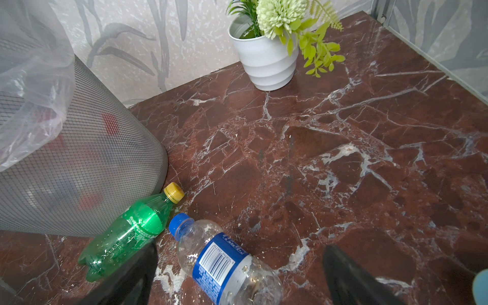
**Question:** If you compare how far the green bottle and the white ribbed flower pot at column 268, row 64 are from the gripper's fingertips, which one is farther?
**Answer:** the white ribbed flower pot

**Question:** Is the white ribbed flower pot at column 268, row 64 sitting left or right of the blue cap at column 180, row 218 in the photo?
**Answer:** right

**Question:** Please state whether the white ribbed flower pot at column 268, row 64 is down or up from the blue cap at column 180, row 218 in the image frame.
**Answer:** up

